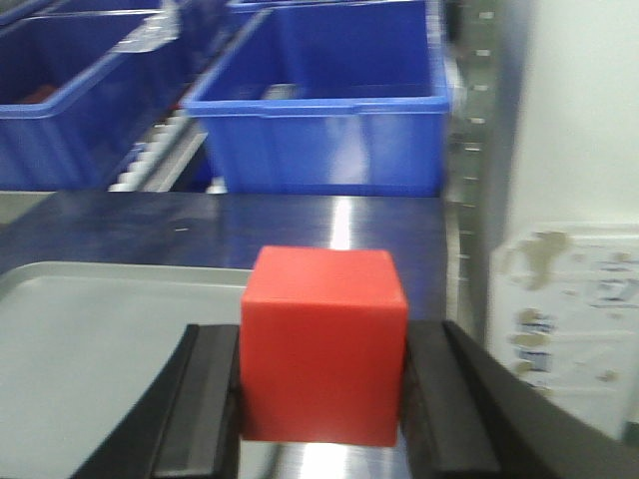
A gripper closing on the red block at pixel (x=324, y=311) needs an opening of about 32 mm.
Ranking the red block at pixel (x=324, y=311) and the large blue bin at pixel (x=355, y=127) by depth, the farther comes out as the large blue bin.
The estimated distance from the red block at pixel (x=324, y=311) to the large blue bin at pixel (x=355, y=127) is 544 mm.
